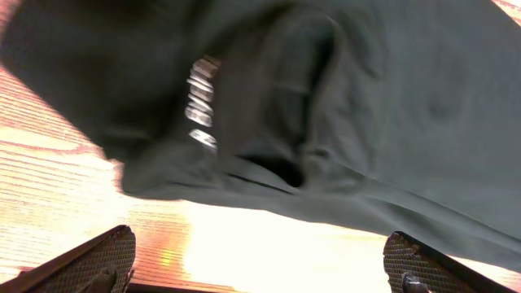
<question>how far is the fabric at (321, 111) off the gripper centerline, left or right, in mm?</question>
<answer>It's 44mm to the right.</answer>
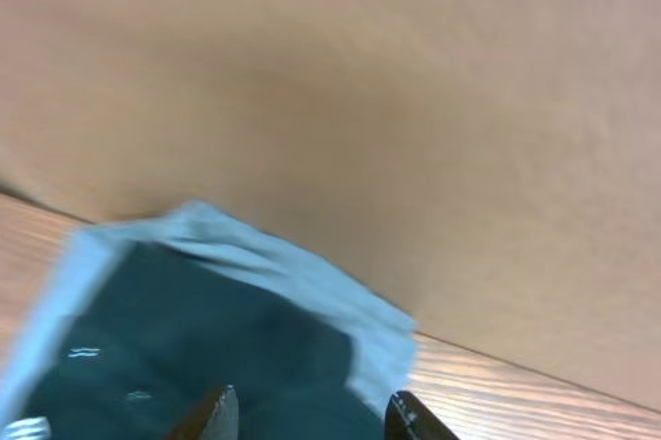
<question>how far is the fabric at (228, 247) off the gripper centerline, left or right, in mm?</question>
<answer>It's 61mm to the left.</answer>
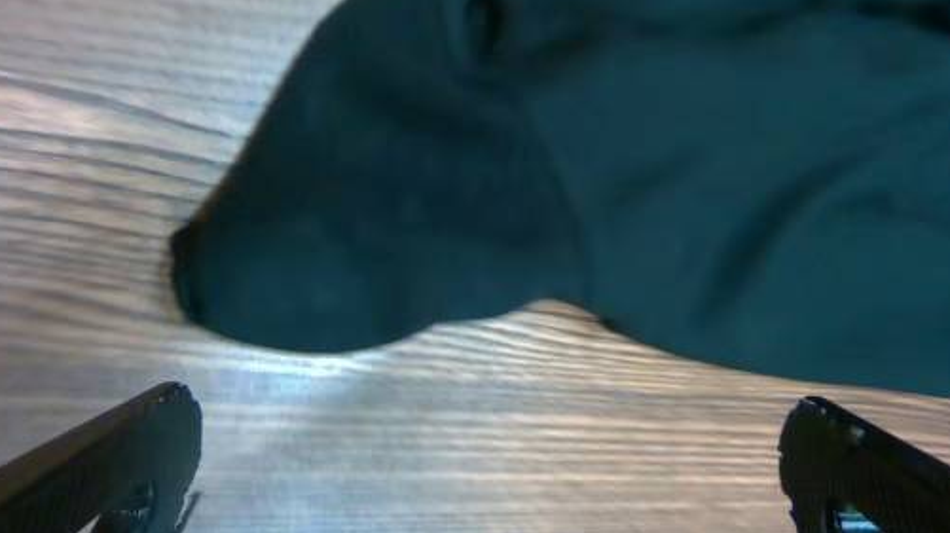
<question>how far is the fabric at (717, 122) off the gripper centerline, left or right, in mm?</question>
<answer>It's 75mm to the right.</answer>
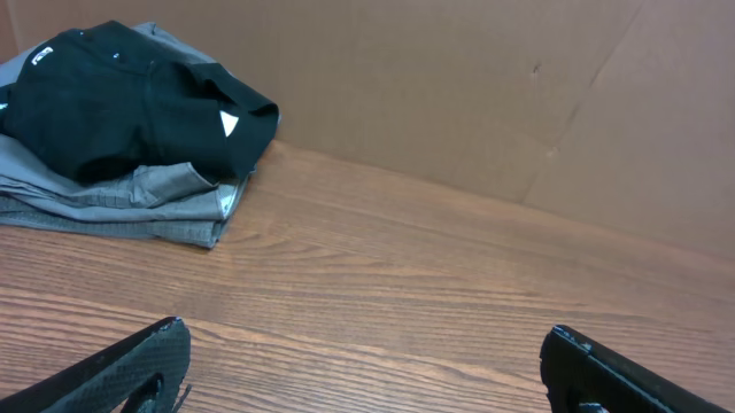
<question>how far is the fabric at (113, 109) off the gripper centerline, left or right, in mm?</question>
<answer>It's 226mm to the left.</answer>
